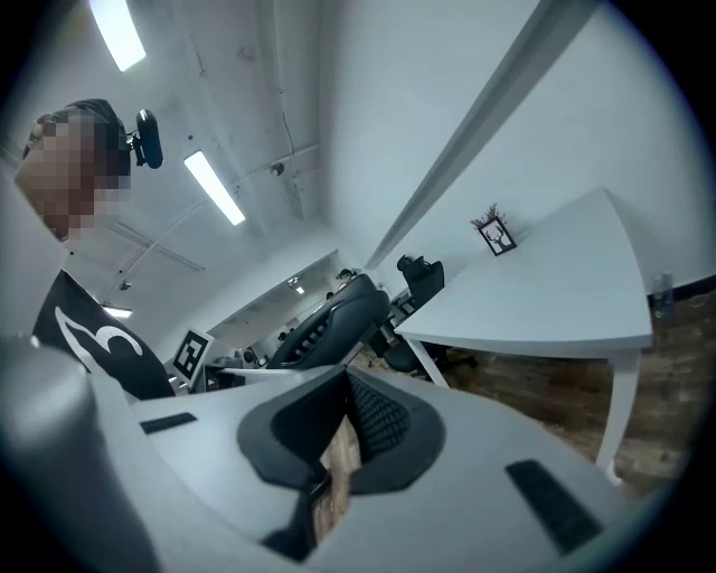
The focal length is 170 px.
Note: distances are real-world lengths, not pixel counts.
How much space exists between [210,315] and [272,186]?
7.826 feet

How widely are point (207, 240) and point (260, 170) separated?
1.476m

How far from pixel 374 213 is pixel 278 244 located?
1.973 metres

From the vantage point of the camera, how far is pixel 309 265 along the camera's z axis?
2.909 m

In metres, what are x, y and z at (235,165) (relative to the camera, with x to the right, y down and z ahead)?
(-1.323, -1.303, 1.382)

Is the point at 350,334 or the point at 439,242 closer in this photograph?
the point at 350,334

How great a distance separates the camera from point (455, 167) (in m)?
0.898

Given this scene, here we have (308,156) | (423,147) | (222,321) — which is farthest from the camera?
(222,321)

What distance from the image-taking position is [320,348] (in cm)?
15.9

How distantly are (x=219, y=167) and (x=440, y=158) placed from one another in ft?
6.913

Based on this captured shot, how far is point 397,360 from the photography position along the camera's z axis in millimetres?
1092

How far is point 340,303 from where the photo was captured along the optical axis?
0.571 ft

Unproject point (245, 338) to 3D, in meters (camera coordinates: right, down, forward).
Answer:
(-2.630, 1.282, 3.487)

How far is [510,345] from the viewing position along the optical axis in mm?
279

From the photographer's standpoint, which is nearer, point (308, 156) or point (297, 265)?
point (308, 156)

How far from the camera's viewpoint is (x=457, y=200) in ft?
3.432

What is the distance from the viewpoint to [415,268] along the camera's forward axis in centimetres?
134.6
